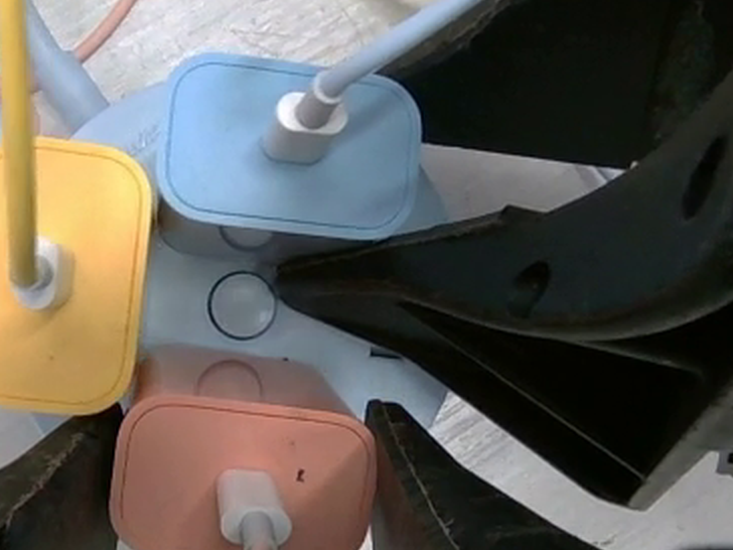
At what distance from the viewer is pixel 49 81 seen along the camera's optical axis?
183mm

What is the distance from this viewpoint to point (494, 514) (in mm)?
91

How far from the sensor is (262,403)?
12.8 cm

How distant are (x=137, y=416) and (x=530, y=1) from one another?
0.306 feet

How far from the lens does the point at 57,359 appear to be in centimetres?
12.4

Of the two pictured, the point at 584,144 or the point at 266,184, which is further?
the point at 584,144

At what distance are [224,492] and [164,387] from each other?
0.020 m

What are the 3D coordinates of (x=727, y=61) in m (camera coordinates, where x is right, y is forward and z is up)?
(0.058, 0.136, 0.034)

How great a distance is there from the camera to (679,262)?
6.8cm

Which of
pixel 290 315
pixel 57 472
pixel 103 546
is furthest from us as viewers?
pixel 290 315

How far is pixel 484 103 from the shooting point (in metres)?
0.162

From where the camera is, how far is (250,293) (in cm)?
16.6

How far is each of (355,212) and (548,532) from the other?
0.214ft

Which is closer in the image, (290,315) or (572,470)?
(572,470)

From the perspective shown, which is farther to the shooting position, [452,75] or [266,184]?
[452,75]

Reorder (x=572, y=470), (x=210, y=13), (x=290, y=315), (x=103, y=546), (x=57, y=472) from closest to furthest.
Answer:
(x=57, y=472) < (x=103, y=546) < (x=572, y=470) < (x=290, y=315) < (x=210, y=13)

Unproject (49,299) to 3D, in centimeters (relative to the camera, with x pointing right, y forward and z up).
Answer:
(-5.0, 11.9, -0.4)

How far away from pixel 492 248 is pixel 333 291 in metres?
0.044

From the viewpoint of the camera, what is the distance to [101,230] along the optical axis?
0.126 metres

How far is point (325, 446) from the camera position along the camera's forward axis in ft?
0.422

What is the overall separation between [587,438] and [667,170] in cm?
6.9

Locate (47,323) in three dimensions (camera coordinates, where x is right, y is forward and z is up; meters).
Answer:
(-0.052, 0.123, -0.008)

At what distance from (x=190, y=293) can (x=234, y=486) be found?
0.054m
